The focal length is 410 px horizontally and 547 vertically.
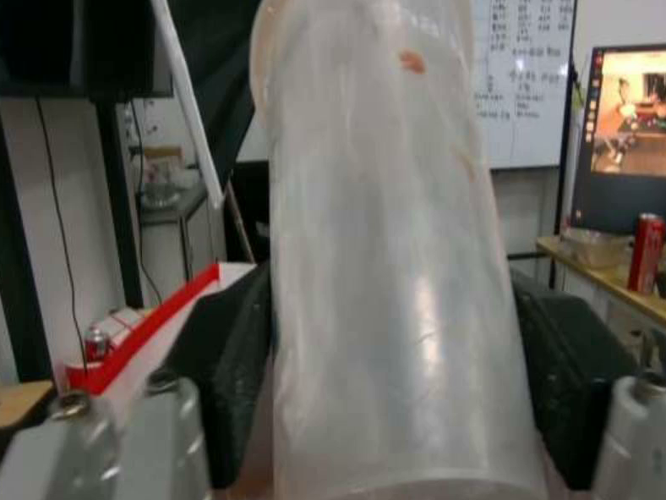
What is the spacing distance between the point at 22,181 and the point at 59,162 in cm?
14.2

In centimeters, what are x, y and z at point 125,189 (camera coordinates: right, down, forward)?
(-62.2, -13.4, 125.4)

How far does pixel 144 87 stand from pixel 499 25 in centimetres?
190.8

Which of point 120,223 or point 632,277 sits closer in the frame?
point 632,277

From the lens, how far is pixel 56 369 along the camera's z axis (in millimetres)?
957

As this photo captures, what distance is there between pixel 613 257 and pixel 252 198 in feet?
6.436

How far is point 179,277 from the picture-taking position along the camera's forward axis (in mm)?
1743

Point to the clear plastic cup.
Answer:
[389, 306]

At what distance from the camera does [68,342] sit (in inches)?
39.92

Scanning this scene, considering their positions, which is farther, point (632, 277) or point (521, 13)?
point (521, 13)

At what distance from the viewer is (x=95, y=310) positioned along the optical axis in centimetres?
114.6

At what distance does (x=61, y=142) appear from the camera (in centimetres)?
100.3

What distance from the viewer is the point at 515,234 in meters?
2.777

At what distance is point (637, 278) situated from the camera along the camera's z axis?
101.2 centimetres

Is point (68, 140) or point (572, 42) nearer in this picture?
point (68, 140)

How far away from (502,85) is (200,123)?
1.868m

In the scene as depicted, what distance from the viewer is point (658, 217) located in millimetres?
983

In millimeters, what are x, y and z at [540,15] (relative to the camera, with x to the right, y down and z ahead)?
(1167, -986, 2272)
